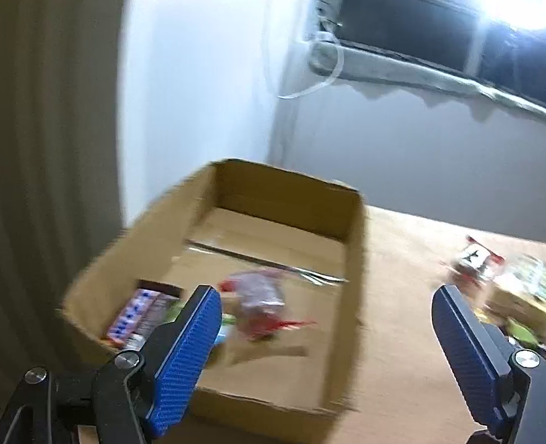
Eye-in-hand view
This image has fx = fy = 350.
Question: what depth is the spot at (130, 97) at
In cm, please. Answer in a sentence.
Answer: Relative to the camera, the spot at (130, 97) sits at a depth of 20.0 cm.

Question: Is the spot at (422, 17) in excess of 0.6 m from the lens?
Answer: yes

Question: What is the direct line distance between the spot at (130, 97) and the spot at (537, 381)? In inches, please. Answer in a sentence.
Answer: Between the spot at (130, 97) and the spot at (537, 381), the distance is 9.4 in.

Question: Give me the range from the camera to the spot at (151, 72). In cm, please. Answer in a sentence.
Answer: The spot at (151, 72) has a depth from the camera of 22.2 cm.

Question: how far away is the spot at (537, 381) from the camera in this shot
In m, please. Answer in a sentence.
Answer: From where the picture was taken, the spot at (537, 381) is about 0.056 m away.

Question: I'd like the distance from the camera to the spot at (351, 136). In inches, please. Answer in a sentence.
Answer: The camera is separated from the spot at (351, 136) by 32.3 in.

